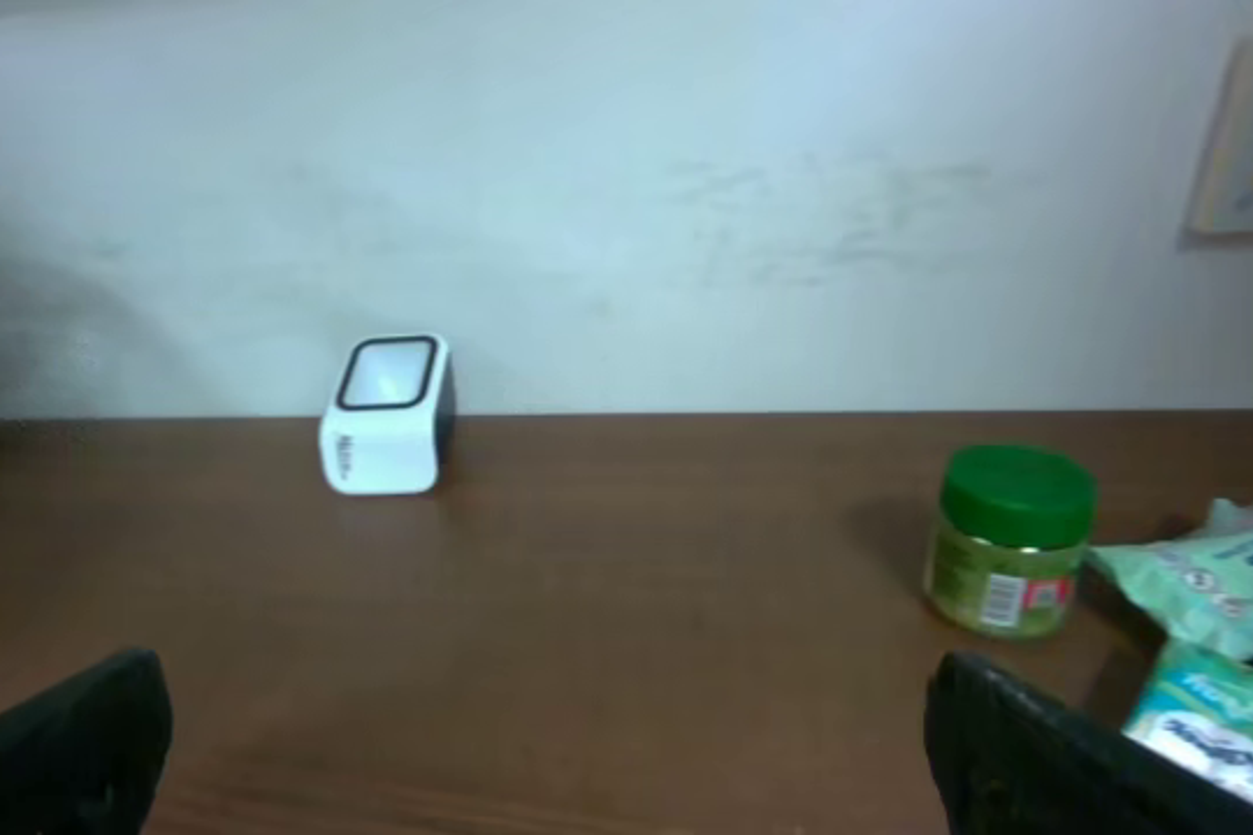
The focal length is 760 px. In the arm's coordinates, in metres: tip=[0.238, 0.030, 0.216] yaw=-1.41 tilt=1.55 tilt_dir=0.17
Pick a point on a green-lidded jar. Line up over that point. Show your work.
Green-lidded jar: pixel (1005, 555)
Where the gripper would land: below the picture
Offset right in the picture ≈ 0.210 m
Offset up in the picture ≈ 0.231 m
Picture right, in the arm's axes = (cos(yaw), sin(yaw)) = (cos(-1.41), sin(-1.41)) = (0.160, -0.987)
Picture up, in the arm's axes = (-sin(yaw), cos(yaw)) = (0.987, 0.160)
Move = offset right × picture right + offset up × picture up = 0.210 × (0.160, -0.987) + 0.231 × (0.987, 0.160) = (0.262, -0.170) m
Goal = tip + move = (0.238, 0.030) + (0.262, -0.170) = (0.500, -0.140) m
Distance to move = √(0.262² + (-0.170)²) = 0.312 m
Lined up already (within 0.02 m)? 0.312 ≥ 0.02, so no
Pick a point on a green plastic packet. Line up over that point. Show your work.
Green plastic packet: pixel (1207, 720)
Where the gripper would land: below the picture
Offset right in the picture ≈ 0.252 m
Offset up in the picture ≈ 0.153 m
Picture right, in the arm's axes = (cos(yaw), sin(yaw)) = (cos(-1.41), sin(-1.41)) = (0.160, -0.987)
Picture up, in the arm's axes = (-sin(yaw), cos(yaw)) = (0.987, 0.160)
Move = offset right × picture right + offset up × picture up = 0.252 × (0.160, -0.987) + 0.153 × (0.987, 0.160) = (0.191, -0.224) m
Goal = tip + move = (0.238, 0.030) + (0.191, -0.224) = (0.429, -0.194) m
Distance to move = √(0.191² + (-0.224)²) = 0.294 m
Lined up already (within 0.02 m)? 0.294 ≥ 0.02, so no
